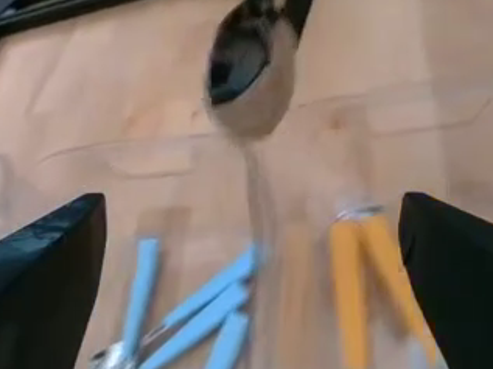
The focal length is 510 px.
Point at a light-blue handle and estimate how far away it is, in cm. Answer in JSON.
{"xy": [148, 246], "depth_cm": 39.0}
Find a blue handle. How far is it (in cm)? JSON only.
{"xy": [232, 299], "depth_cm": 33.9}
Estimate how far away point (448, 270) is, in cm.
8.8
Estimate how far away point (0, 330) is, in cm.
6.3
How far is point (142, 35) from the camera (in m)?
0.574
